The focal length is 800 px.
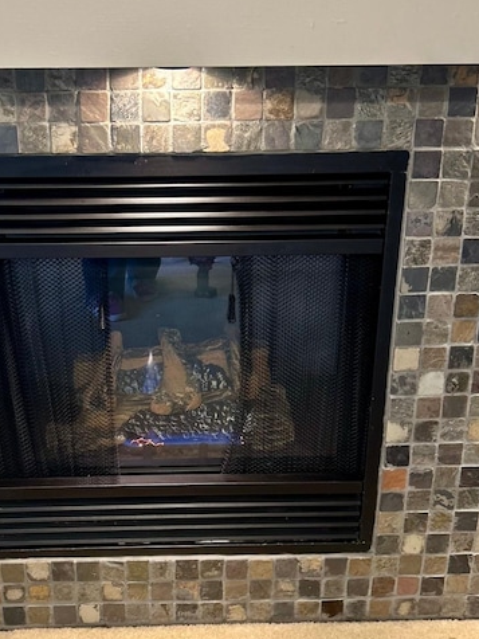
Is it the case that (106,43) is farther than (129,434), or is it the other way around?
(129,434)

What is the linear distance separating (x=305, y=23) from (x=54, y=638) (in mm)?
1279

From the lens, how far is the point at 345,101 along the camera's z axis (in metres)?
1.43

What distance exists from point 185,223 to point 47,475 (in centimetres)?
61

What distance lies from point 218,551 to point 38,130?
0.91 m

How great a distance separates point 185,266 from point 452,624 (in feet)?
3.14

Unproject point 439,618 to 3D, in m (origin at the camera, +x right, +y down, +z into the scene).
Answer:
(0.43, 0.64, 1.74)

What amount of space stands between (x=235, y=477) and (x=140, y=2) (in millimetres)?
988

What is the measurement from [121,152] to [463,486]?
95 centimetres

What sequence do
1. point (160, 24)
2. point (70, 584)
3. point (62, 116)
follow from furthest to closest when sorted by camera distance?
point (70, 584)
point (62, 116)
point (160, 24)

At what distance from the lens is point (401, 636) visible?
1685 mm

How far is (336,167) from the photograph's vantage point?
4.77 feet

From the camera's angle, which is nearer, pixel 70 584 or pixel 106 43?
pixel 106 43

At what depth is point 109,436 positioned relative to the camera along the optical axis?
166cm

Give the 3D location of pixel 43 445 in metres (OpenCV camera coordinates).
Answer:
(-0.41, 0.26, 1.63)

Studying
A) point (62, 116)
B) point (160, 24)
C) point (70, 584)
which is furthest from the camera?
point (70, 584)

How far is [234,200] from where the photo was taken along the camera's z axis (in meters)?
1.46

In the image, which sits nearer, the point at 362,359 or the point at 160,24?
the point at 160,24

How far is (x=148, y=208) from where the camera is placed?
4.78 feet

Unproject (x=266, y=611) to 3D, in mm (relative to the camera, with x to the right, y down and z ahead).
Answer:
(57, 625, 1696)

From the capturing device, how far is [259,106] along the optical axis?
55.5 inches

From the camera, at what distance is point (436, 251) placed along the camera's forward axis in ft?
4.98

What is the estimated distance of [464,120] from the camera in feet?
4.79
